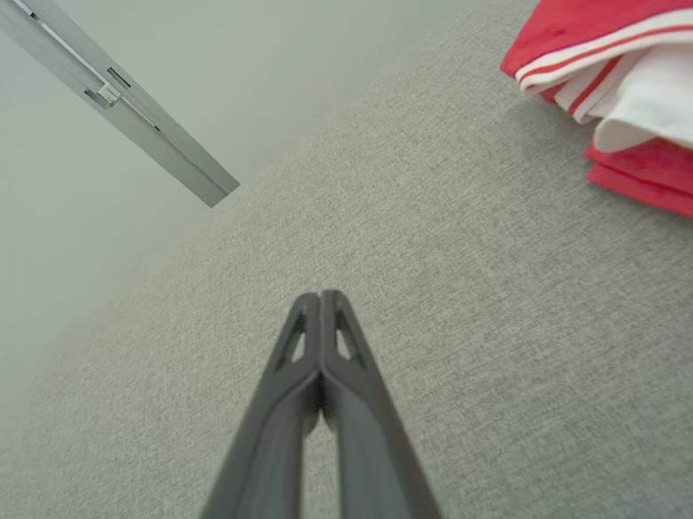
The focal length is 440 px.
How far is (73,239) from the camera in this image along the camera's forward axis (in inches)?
29.26

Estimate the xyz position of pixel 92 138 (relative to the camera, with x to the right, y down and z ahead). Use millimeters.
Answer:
(-399, -191, 647)

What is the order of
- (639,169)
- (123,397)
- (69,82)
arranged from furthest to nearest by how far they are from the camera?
(69,82)
(123,397)
(639,169)

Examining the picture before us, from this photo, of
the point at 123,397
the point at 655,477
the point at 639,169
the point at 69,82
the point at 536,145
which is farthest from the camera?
the point at 69,82

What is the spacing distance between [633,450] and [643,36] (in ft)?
0.40

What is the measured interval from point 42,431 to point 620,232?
1.401ft

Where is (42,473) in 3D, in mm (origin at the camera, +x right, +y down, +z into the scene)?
(-228, 161, 298)

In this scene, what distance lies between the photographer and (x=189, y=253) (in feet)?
1.24

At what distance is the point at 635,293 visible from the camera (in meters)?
0.15

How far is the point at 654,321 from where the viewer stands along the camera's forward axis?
0.14m

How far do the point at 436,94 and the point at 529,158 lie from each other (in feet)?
0.34

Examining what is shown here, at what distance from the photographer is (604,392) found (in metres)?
0.14

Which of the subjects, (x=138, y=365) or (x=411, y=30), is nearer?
(x=138, y=365)

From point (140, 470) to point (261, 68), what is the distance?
0.57 metres

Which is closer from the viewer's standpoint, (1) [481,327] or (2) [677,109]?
(2) [677,109]

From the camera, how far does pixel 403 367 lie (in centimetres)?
17.9

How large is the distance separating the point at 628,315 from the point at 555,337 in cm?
2.3

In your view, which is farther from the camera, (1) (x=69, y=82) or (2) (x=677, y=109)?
(1) (x=69, y=82)

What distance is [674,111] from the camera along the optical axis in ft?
0.44

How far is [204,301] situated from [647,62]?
26.6 centimetres

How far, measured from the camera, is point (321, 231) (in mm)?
266

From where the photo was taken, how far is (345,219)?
0.851 feet

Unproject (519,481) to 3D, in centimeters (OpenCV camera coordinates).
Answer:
(5.3, 6.9, 13.7)
